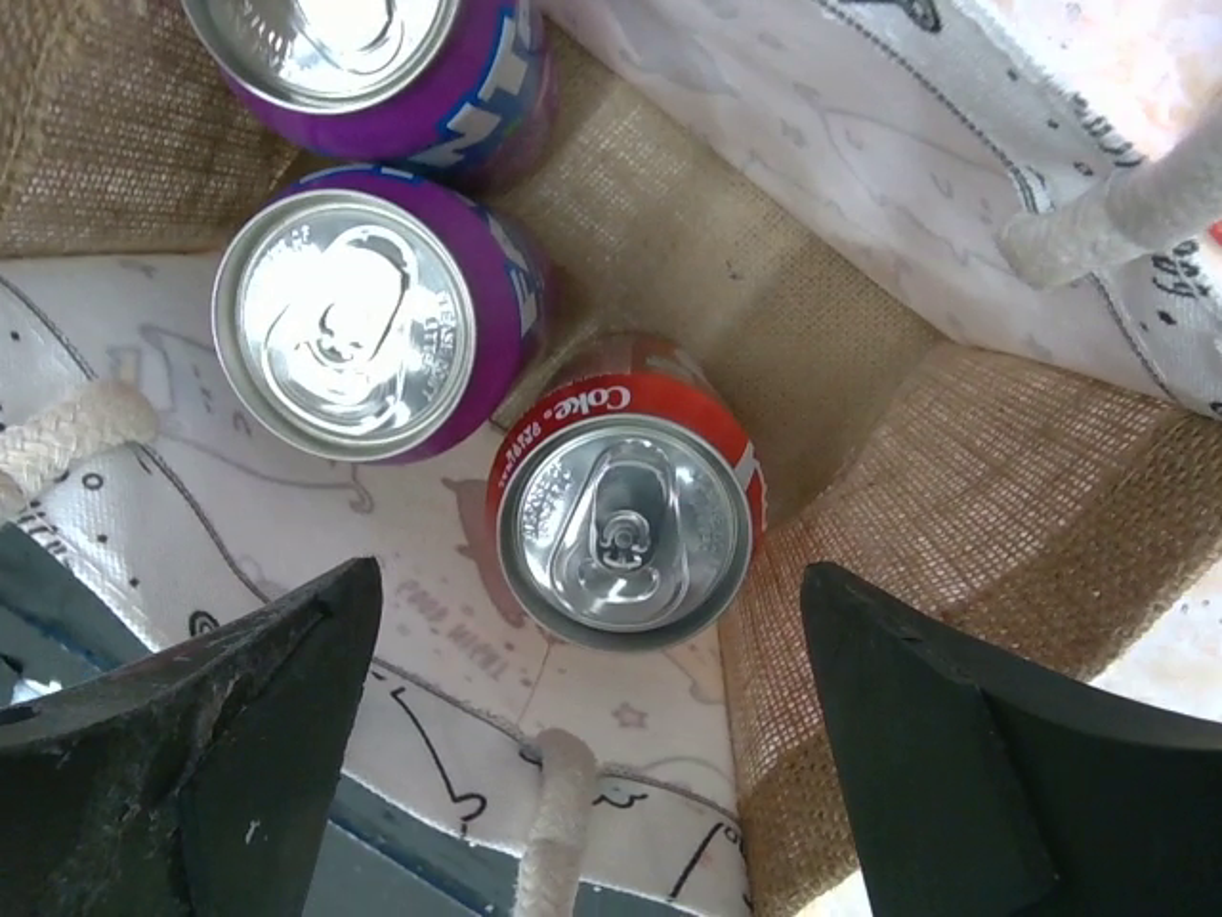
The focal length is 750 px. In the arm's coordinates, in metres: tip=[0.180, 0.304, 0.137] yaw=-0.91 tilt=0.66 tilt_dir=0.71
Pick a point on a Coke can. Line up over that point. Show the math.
Coke can: at (625, 486)
Spot straight below the gripper: (593, 554)
Gap right in the image ≈ 0.007 m
Gap up in the image ≈ 0.015 m
Image right, in the arm's axes = (cos(yaw), sin(yaw)) = (cos(-0.91), sin(-0.91)) = (0.614, -0.790)
Image up, in the arm's axes = (-sin(yaw), cos(yaw)) = (0.790, 0.614)
Move = gap right × image right + gap up × image up = 0.007 × (0.614, -0.790) + 0.015 × (0.790, 0.614) = (0.016, 0.004) m
New position = tip + move = (0.180, 0.304) + (0.016, 0.004) = (0.196, 0.308) m
Length of the move = √(0.016² + 0.004²) = 0.016 m
Lined up before the move (within 0.02 m)? 0.016 < 0.02, so yes
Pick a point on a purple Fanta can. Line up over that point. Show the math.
Purple Fanta can: at (434, 86)
Spot straight below the gripper: (593, 554)
Gap right in the image ≈ -0.031 m
Gap up in the image ≈ 0.092 m
Image right, in the arm's axes = (cos(yaw), sin(yaw)) = (cos(-0.91), sin(-0.91)) = (0.614, -0.790)
Image up, in the arm's axes = (-sin(yaw), cos(yaw)) = (0.790, 0.614)
Move = gap right × image right + gap up × image up = -0.031 × (0.614, -0.790) + 0.092 × (0.790, 0.614) = (0.054, 0.081) m
New position = tip + move = (0.180, 0.304) + (0.054, 0.081) = (0.234, 0.385) m
Length of the move = √(0.054² + 0.081²) = 0.097 m
Lined up before the move (within 0.02 m)? 0.097 ≥ 0.02, so no
